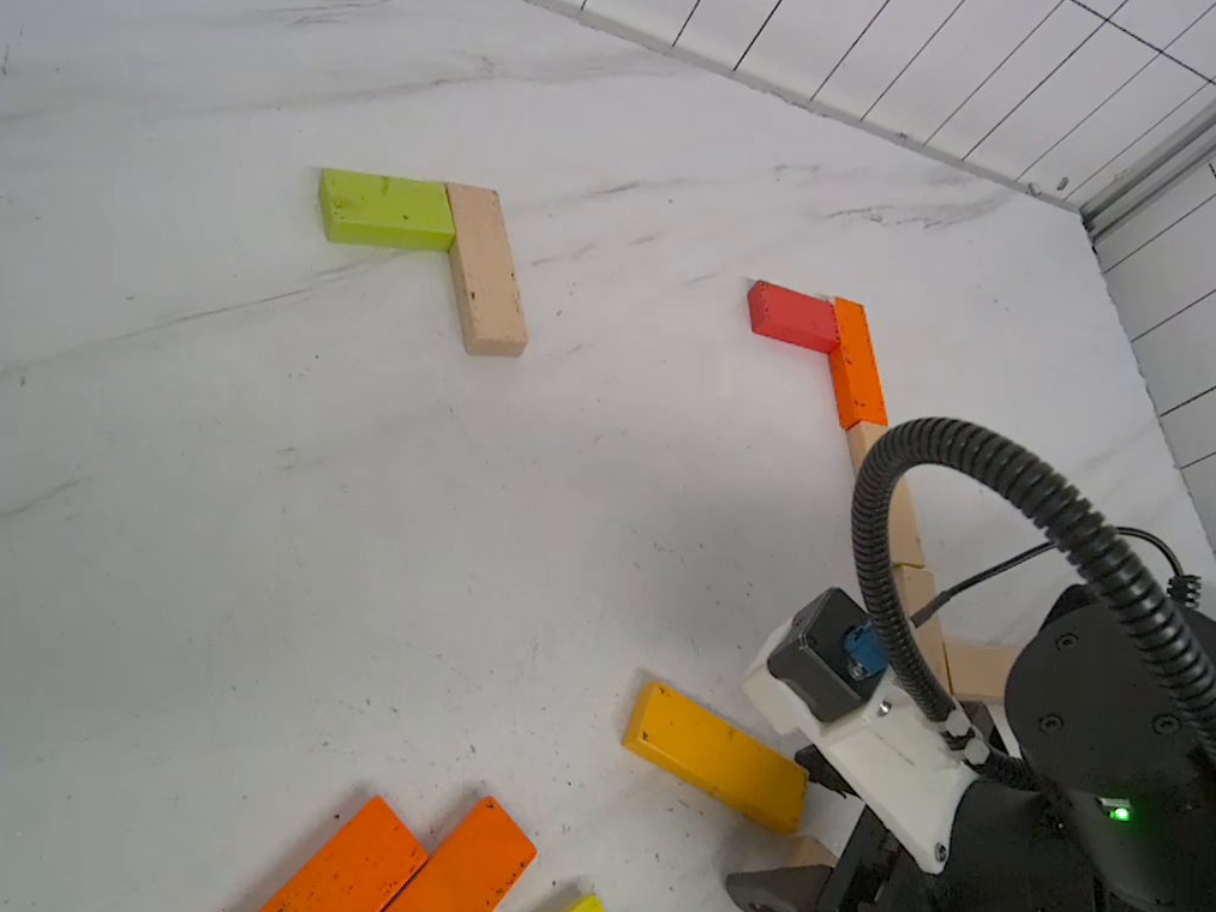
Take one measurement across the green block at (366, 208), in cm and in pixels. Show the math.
Real size ≈ 6.1 cm
Opposite edges: (321, 205), (452, 216)
Size in pixels = √((452 − 321)² + (216 − 205)²) = 131 px
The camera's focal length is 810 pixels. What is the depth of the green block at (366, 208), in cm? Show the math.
Distance = focal length × real size ÷ size in pixels = 810 × 6.1 ÷ 131 = 37.7 cm
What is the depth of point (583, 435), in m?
0.41
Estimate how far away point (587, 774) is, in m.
0.35
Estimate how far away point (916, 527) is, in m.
0.49
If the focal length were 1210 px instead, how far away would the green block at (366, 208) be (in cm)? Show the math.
Distance = focal length × real size ÷ size in pixels = 1210 × 6.1 ÷ 131 = 56.3 cm
